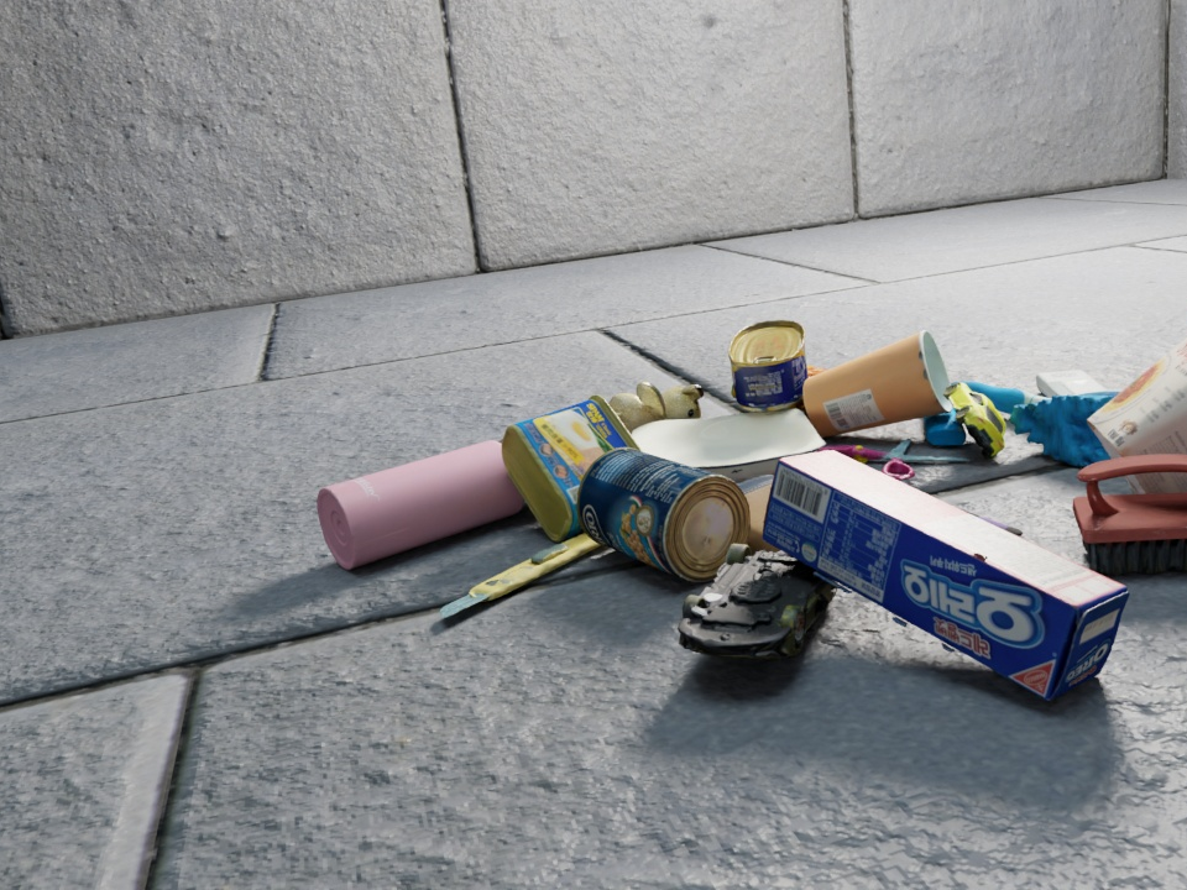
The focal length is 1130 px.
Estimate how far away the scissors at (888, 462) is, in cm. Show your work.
Edge pixels: (825, 446), (969, 461)
Physical span across the line of sight ~ 12.3 cm
Span in the image = sqrt((969 - 825)**2 + (461 - 446)**2) = 145 px
Depth = focal length * physical span / span in the image = 1130 * 12.3 / 145 = 95.9 cm
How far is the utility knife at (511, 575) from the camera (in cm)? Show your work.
Edge pixels: (439, 613), (592, 539)
Physical span across the line of sight ~ 12.1 cm
Span in the image = sqrt((592 - 439)**2 + (613 - 539)**2) = 170 px
Depth = focal length * physical span / span in the image = 1130 * 12.1 / 170 = 80.4 cm
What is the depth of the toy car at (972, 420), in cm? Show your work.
Edge pixels: (952, 385), (1003, 448)
Physical span across the line of sight ~ 7.0 cm
Span in the image = sqrt((1003 - 952)**2 + (448 - 385)**2) = 81 px
Depth = focal length * physical span / span in the image = 1130 * 7.0 / 81 = 97.7 cm
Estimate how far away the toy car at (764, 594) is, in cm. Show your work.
Edge pixels: (685, 600), (831, 600)
Physical span across the line of sight ~ 8.6 cm
Span in the image = 831 - 685 = 146 px
Depth = focal length * physical span / span in the image = 1130 * 8.6 / 146 = 66.6 cm
